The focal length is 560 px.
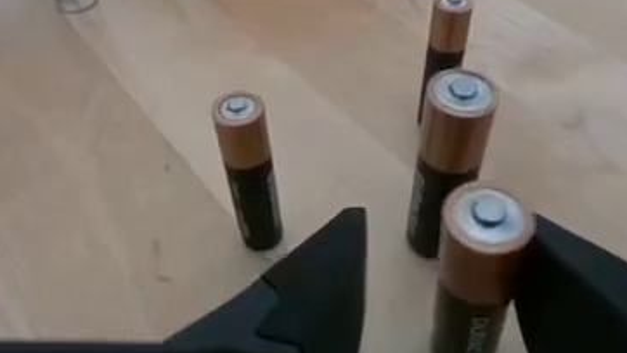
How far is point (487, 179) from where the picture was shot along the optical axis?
0.153 metres

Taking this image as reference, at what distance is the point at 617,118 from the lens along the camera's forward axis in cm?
16.6

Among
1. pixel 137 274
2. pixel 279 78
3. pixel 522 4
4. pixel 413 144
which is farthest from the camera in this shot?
pixel 522 4

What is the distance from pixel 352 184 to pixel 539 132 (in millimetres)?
60

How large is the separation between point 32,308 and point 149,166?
1.76 inches

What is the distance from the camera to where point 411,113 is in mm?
172

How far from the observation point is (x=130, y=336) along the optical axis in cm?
13.0

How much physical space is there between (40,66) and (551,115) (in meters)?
0.165

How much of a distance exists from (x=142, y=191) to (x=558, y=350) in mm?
113

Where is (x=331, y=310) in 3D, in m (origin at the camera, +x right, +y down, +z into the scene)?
(0.003, 0.017, 0.073)

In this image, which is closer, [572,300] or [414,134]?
[572,300]

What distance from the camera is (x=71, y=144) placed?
16.9cm

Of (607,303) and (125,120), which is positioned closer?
(607,303)

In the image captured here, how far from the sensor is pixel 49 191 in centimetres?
15.8

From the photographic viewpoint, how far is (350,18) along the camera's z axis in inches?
8.14

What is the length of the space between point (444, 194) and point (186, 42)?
120 millimetres

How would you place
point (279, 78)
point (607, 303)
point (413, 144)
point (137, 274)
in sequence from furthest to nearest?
point (279, 78) → point (413, 144) → point (137, 274) → point (607, 303)

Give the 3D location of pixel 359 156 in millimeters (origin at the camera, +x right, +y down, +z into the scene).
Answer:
(14, -6, 161)

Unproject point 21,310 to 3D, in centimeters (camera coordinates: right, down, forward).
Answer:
(-6.3, 2.9, 13.6)

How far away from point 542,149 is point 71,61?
0.154 m

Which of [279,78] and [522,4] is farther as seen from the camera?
[522,4]

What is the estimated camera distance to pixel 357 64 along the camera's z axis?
0.189 m

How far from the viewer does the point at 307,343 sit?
2.46 inches
